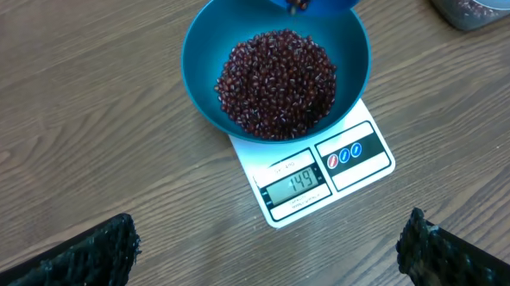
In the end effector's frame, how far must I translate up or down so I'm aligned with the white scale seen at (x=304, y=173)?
3.9 in down
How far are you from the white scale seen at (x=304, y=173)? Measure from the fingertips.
about 8.1 in
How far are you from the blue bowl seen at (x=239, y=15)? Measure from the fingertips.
about 10.0 in
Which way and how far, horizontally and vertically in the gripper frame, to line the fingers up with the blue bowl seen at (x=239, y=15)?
1.4 in left, 2.1 in up
